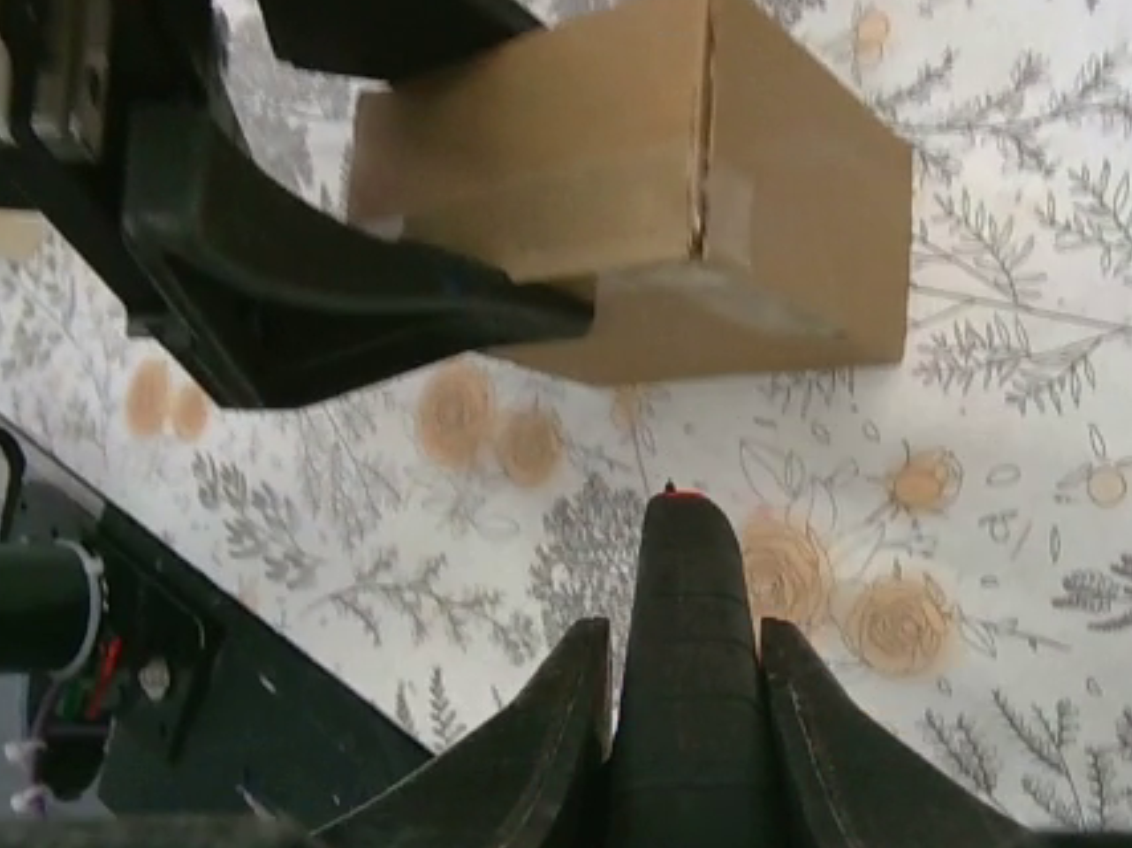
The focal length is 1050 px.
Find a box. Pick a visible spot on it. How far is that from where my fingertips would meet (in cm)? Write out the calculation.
Where the fingertips would meet: pixel (691, 644), depth: about 14.9 cm
Box: pixel (650, 155), depth: about 20.9 cm
Ahead = object depth - fingertip depth = 20.9 - 14.9 = 6.0 cm
Right of the fingertips: about -0.9 cm
Down from the fingertips: about -9.0 cm
Straight-line distance = sqrt(ahead^2 + right^2 + down^2) = sqrt(6.0^2 + (-0.9)^2 + (-9.0)^2) = 10.9 cm
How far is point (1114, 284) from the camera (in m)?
0.256
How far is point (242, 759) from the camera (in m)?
0.438
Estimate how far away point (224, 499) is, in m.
0.458
